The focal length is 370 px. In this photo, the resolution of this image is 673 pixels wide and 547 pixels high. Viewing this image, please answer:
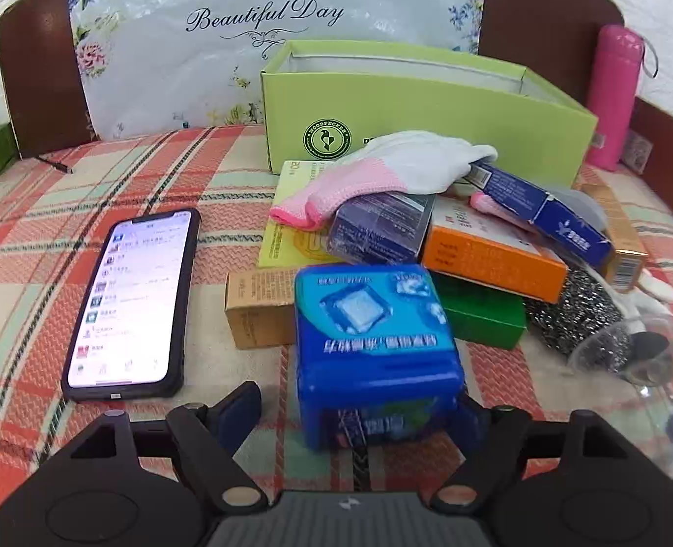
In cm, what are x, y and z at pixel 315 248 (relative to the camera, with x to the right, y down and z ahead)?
(-1.1, -1.4, 19.7)

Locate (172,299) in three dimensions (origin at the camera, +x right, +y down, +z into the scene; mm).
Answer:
(-91, 13, 187)

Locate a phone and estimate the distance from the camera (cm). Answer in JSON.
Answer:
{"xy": [132, 303], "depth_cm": 18.6}

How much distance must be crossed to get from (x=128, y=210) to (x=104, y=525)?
0.271 meters

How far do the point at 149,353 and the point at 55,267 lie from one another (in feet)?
0.438

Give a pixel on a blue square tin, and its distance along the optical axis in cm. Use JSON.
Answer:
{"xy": [373, 342], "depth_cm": 11.7}

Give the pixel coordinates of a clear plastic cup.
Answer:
[649,362]

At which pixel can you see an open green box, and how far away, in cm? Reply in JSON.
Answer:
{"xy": [423, 111], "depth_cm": 25.0}

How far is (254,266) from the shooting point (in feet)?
0.717

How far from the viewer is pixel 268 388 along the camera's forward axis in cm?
16.0

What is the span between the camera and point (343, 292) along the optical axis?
13.1cm

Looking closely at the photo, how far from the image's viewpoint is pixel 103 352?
0.529 ft

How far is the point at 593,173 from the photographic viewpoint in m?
0.347

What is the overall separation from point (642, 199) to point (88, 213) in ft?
1.916

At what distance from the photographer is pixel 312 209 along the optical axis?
0.169 metres

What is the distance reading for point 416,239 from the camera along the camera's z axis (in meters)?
0.160

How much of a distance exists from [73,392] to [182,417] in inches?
4.28

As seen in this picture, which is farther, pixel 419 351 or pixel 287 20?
pixel 287 20

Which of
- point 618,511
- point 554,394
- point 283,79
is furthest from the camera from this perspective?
point 283,79

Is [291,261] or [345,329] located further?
[291,261]

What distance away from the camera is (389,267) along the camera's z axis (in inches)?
5.58
